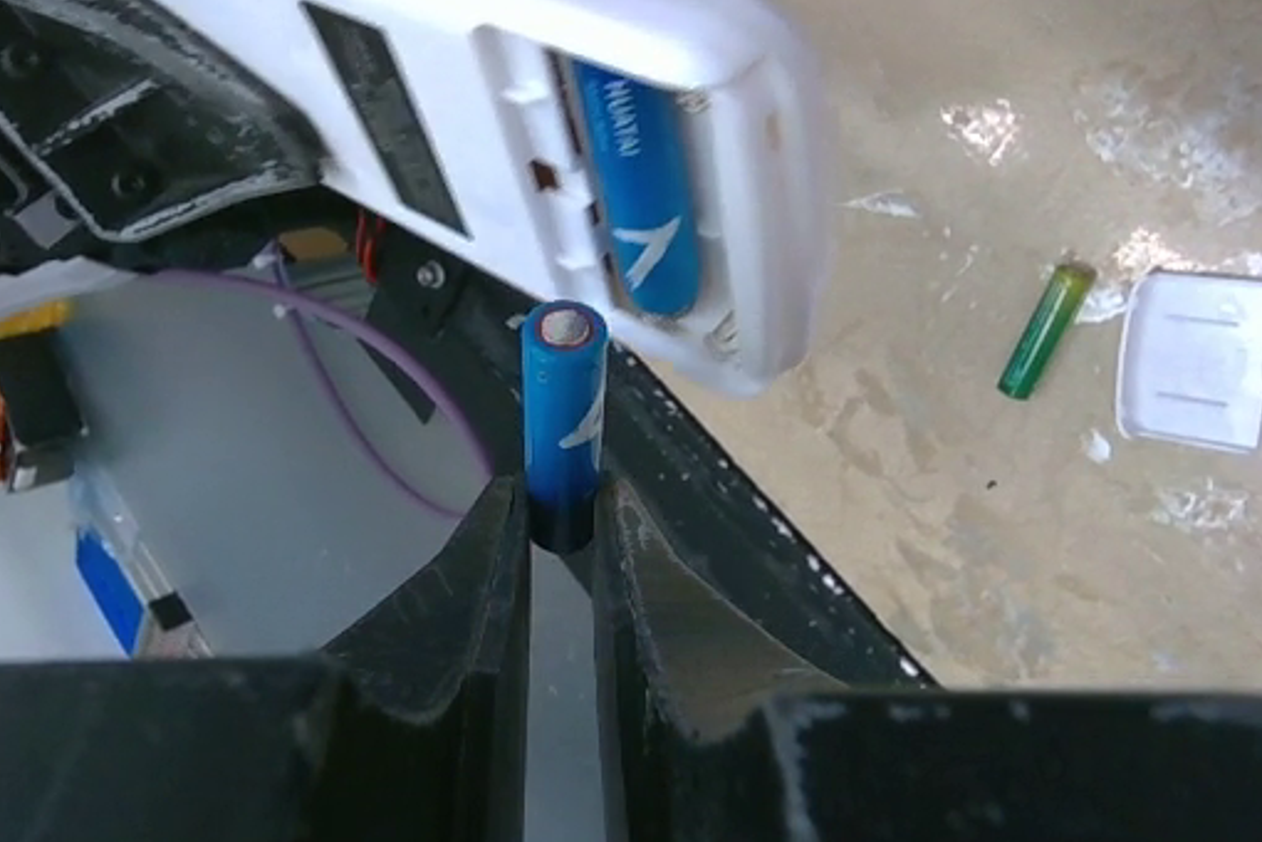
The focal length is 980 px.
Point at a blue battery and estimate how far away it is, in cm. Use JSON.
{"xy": [562, 335], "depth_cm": 11.7}
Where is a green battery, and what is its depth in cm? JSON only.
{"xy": [1062, 298], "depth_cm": 28.6}
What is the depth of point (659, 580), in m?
0.099
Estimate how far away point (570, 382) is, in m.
0.117
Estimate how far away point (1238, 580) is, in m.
0.280
